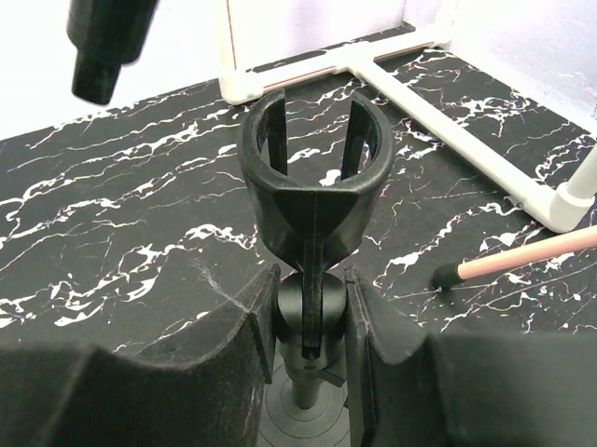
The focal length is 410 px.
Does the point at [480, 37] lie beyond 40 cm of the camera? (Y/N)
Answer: Y
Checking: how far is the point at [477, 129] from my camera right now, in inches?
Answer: about 19.9 in
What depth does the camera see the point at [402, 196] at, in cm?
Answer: about 42.3 cm
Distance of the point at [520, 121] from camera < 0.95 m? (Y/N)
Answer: Y
